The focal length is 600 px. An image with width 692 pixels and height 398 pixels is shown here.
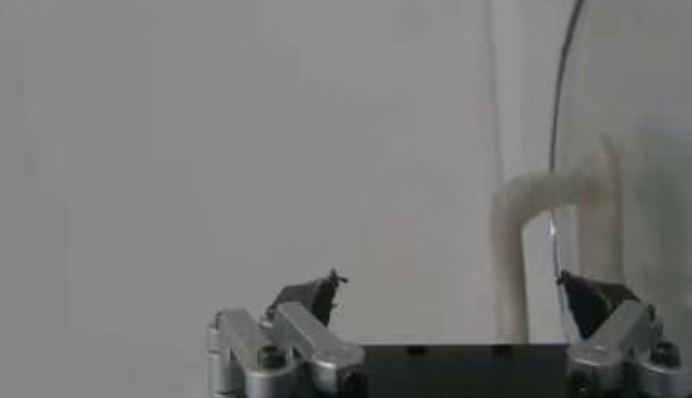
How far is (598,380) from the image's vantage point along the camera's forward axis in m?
0.146

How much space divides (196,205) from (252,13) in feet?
0.538

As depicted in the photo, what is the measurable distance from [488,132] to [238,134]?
0.704ft

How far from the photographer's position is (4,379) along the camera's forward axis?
0.506 metres

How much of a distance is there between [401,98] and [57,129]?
0.901 ft

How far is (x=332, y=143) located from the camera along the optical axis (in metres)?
0.509

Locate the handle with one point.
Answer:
[551,190]

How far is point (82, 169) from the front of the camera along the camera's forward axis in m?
0.497

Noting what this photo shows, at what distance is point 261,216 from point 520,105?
231 mm

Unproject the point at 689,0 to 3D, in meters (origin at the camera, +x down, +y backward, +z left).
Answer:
(-0.071, -0.198, -0.124)

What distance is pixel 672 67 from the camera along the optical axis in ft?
0.703

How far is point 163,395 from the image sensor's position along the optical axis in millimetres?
518

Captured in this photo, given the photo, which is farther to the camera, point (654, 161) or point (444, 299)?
point (444, 299)

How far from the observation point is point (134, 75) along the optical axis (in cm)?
49.5

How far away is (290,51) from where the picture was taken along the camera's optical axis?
1.643 ft

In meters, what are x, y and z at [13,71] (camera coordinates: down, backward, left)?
(-0.100, -0.487, 0.255)

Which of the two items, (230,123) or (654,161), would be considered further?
(230,123)
